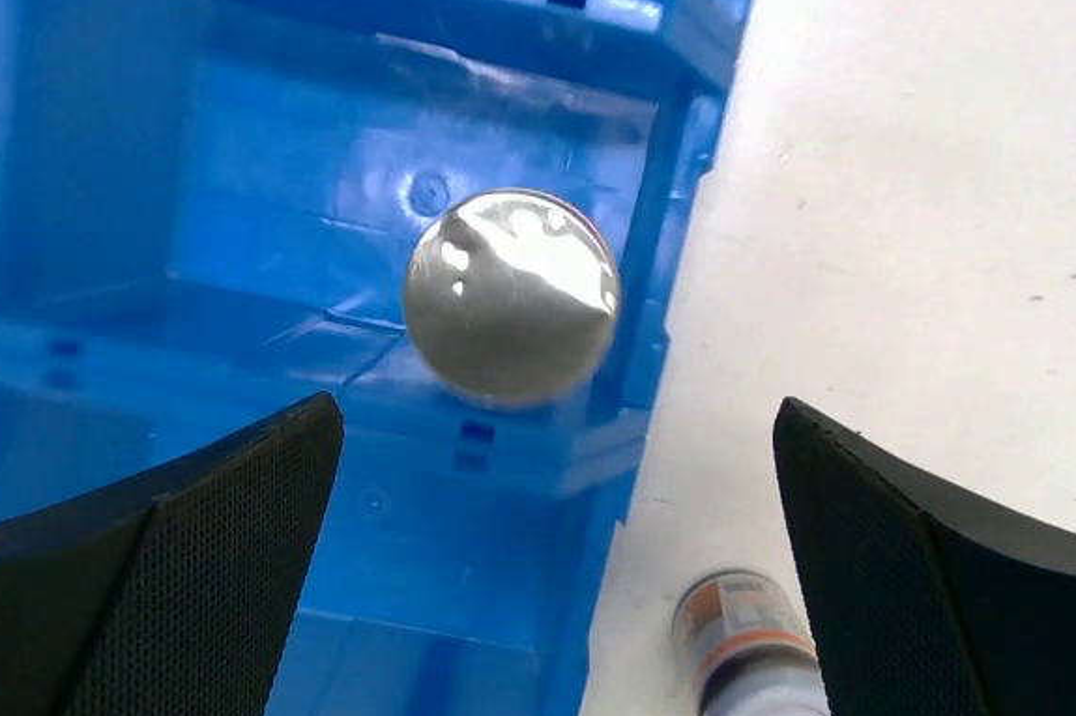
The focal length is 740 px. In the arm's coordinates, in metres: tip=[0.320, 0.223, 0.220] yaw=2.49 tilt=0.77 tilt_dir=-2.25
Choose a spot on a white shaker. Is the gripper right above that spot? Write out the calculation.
White shaker: at (513, 294)
Where the gripper would land: (559, 373)
Gap right in the picture ≈ -0.012 m
Gap up in the picture ≈ 0.021 m
Picture right, in the arm's axes = (cos(yaw), sin(yaw)) = (cos(2.49), sin(2.49)) = (-0.795, 0.606)
Picture up, in the arm's axes = (-sin(yaw), cos(yaw)) = (-0.606, -0.795)
Move = gap right * picture right + gap up * picture up = -0.012 * (-0.795, 0.606) + 0.021 * (-0.606, -0.795) = (-0.003, -0.024) m
New position = tip + move = (0.320, 0.223) + (-0.003, -0.024) = (0.317, 0.199) m
Length of the move = sqrt((-0.003)^2 + (-0.024)^2) = 0.024 m
Lined up (within 0.02 m)? 0.024 >= 0.02, so no
